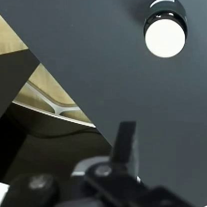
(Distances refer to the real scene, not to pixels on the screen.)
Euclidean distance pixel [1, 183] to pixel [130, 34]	93.8 centimeters
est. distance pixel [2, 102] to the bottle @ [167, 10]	74.2 centimeters
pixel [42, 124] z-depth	169.4 centimeters
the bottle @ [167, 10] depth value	51.2 centimeters
